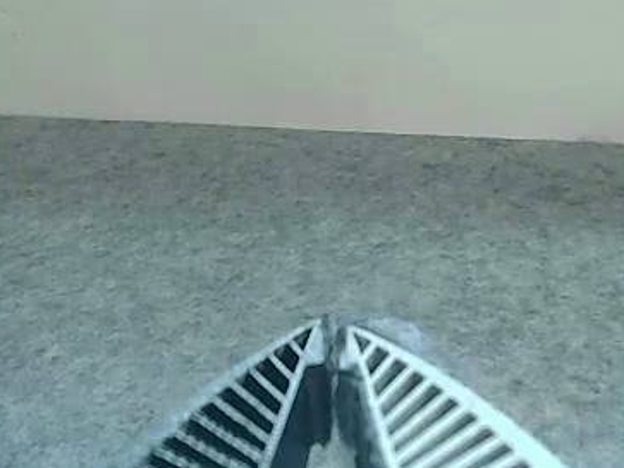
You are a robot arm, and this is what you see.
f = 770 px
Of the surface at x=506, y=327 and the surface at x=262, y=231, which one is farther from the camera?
The surface at x=262, y=231 is the farther one.
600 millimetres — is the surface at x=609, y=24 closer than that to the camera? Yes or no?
yes
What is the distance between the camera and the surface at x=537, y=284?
Somewhere near 343 millimetres.
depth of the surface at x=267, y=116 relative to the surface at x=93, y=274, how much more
Something like 119 millimetres.
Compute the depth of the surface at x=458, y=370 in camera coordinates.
Roughly 302 millimetres.
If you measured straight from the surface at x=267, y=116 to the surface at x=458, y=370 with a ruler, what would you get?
Best guess: 249 millimetres.
